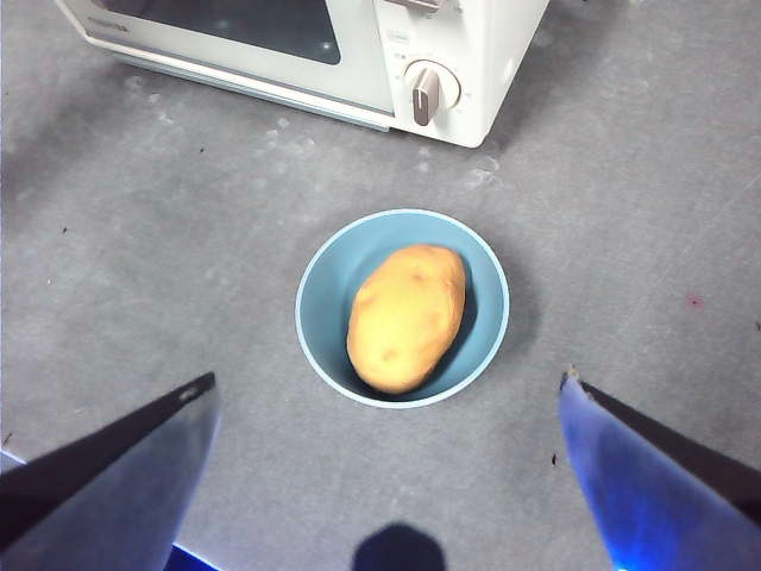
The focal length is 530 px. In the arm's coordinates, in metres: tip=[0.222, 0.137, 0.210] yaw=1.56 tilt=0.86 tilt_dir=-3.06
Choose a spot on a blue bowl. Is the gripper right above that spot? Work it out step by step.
Blue bowl: at (319, 312)
Spot straight below the gripper: (421, 491)
Offset right in the image ≈ -0.059 m
Offset up in the image ≈ 0.096 m
Image right, in the arm's axes = (cos(yaw), sin(yaw)) = (cos(1.56), sin(1.56)) = (0.011, 1.000)
Image up, in the arm's axes = (-sin(yaw), cos(yaw)) = (-1.000, 0.011)
Move = offset right * image right + offset up * image up = -0.059 * (0.011, 1.000) + 0.096 * (-1.000, 0.011) = (-0.097, -0.058) m
Goal = tip + move = (0.222, 0.137) + (-0.097, -0.058) = (0.125, 0.079) m
Distance to move = sqrt((-0.097)^2 + (-0.058)^2) = 0.113 m
Lined up (within 0.02 m)? 0.113 >= 0.02, so no
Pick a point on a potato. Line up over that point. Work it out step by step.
Potato: at (406, 317)
Spot straight below the gripper: (421, 491)
Offset right in the image ≈ -0.004 m
Offset up in the image ≈ 0.082 m
Image right, in the arm's axes = (cos(yaw), sin(yaw)) = (cos(1.56), sin(1.56)) = (0.011, 1.000)
Image up, in the arm's axes = (-sin(yaw), cos(yaw)) = (-1.000, 0.011)
Move = offset right * image right + offset up * image up = -0.004 * (0.011, 1.000) + 0.082 * (-1.000, 0.011) = (-0.082, -0.003) m
Goal = tip + move = (0.222, 0.137) + (-0.082, -0.003) = (0.140, 0.134) m
Distance to move = sqrt((-0.082)^2 + (-0.003)^2) = 0.082 m
Already lined up (within 0.02 m)? 0.082 >= 0.02, so no
